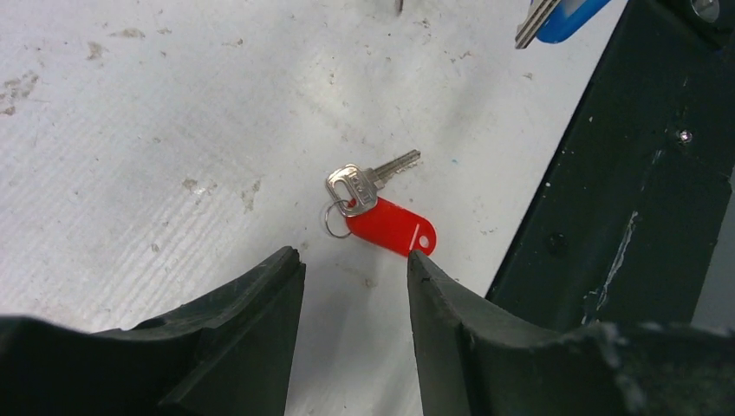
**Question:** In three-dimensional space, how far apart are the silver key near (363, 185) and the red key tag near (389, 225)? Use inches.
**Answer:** Approx. 0.9 inches

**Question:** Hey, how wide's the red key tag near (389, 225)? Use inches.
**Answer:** Approx. 0.8 inches

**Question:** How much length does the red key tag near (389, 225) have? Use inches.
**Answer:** Approx. 1.6 inches

